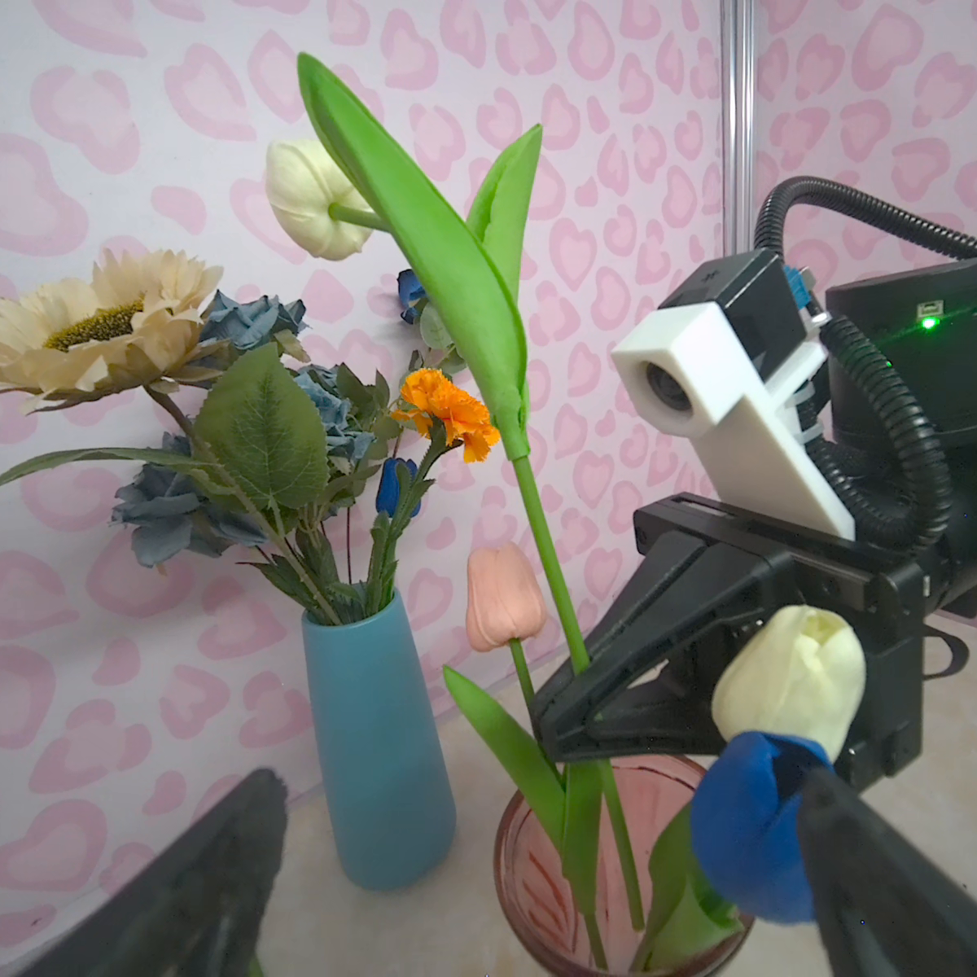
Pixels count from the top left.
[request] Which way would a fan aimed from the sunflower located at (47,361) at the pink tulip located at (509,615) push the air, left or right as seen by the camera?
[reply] right
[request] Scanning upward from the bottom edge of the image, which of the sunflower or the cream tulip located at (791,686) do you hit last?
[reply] the sunflower
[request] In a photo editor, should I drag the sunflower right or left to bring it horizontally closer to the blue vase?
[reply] right
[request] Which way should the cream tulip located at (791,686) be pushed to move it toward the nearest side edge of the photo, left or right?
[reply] right
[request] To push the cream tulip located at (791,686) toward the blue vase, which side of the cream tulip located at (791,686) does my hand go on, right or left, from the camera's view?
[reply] right
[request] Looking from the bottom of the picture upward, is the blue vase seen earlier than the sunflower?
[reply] yes
